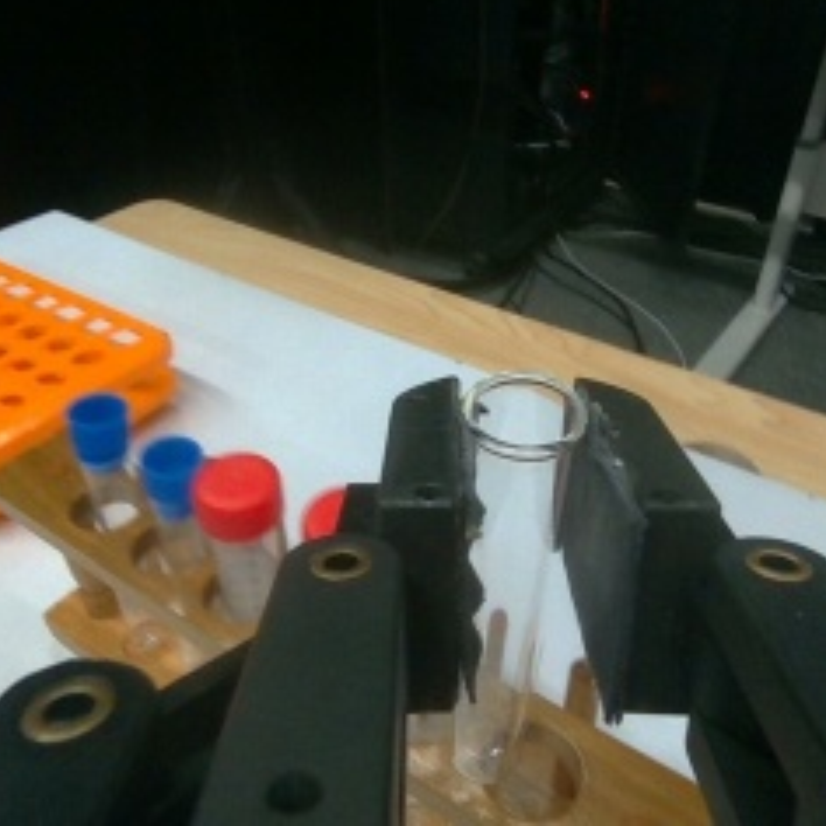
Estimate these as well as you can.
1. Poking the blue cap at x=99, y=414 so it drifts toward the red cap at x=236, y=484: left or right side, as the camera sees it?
Left.
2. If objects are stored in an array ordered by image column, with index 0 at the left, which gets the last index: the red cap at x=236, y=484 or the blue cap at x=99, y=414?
The red cap.
